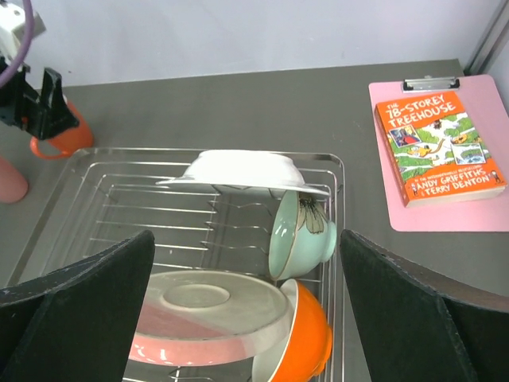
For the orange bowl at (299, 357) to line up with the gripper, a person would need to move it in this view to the left.
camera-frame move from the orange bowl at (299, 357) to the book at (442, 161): 24 centimetres to the right, 20 centimetres up and 18 centimetres forward
